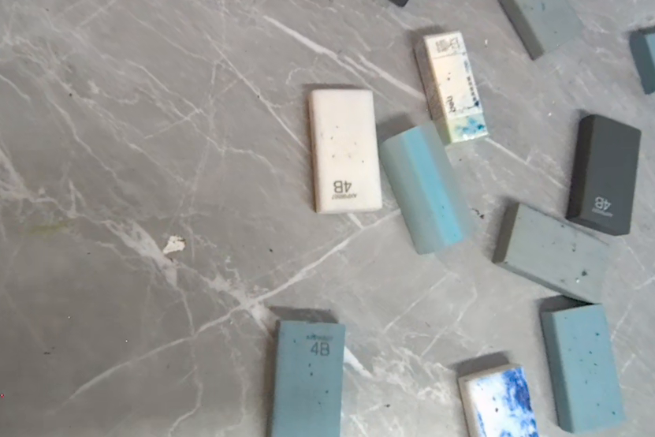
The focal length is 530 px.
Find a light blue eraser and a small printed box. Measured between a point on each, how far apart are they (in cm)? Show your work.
Light blue eraser: pixel (579, 352), depth ≈ 21.1 cm
Small printed box: pixel (453, 98), depth ≈ 21.2 cm
Difference in the image plane ≈ 10.7 cm
Depth difference = 21.2 - 21.1 = 0.1 cm
Total distance = √(difference in the image plane² + depth difference²) = √(10.7² + 0.1²) = 10.7 cm
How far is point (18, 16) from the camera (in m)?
0.191
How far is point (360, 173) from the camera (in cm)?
20.1
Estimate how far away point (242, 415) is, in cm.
18.9
